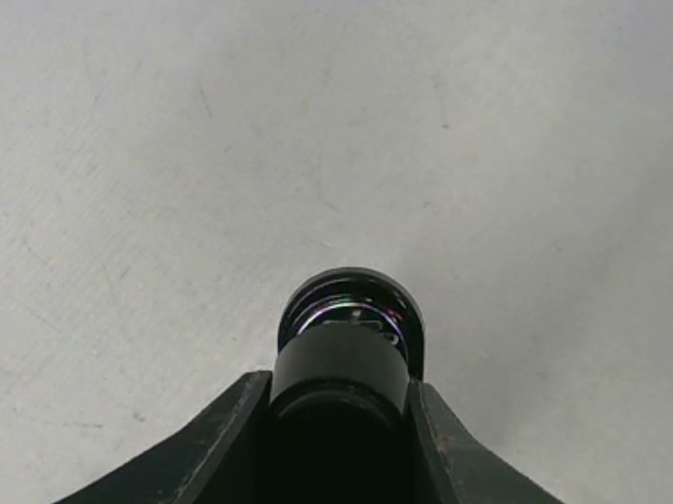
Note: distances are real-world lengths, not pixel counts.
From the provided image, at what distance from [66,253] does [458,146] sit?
0.168 m

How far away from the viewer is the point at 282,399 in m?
0.118

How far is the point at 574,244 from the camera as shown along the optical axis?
0.931ft

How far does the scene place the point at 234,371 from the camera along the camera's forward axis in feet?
0.934

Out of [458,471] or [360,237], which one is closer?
[458,471]

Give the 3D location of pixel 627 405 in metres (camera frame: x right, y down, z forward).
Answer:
(0.117, 0.062, 0.273)

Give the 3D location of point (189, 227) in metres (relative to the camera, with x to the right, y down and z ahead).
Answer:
(-0.061, -0.010, 0.294)

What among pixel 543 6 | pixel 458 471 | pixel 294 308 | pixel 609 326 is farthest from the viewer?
pixel 543 6

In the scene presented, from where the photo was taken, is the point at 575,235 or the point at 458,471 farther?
the point at 575,235

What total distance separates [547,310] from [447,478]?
20.6cm

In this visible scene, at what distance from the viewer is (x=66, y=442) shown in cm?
28.4

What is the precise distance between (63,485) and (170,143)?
14.8 cm

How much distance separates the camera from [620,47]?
294 millimetres

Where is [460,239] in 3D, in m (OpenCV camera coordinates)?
(0.051, -0.005, 0.287)

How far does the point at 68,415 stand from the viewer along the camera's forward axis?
0.286 metres

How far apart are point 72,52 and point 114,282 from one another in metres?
0.100

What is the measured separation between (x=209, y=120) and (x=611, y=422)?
0.206 meters

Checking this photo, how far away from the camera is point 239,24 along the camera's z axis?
305mm

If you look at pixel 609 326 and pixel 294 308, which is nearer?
pixel 294 308

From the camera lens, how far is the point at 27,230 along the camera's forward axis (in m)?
0.298

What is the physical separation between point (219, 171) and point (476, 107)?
10.9 cm

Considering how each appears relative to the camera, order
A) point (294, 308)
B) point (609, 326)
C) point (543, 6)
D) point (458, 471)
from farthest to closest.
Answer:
point (543, 6) → point (609, 326) → point (294, 308) → point (458, 471)

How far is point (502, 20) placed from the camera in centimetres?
29.9
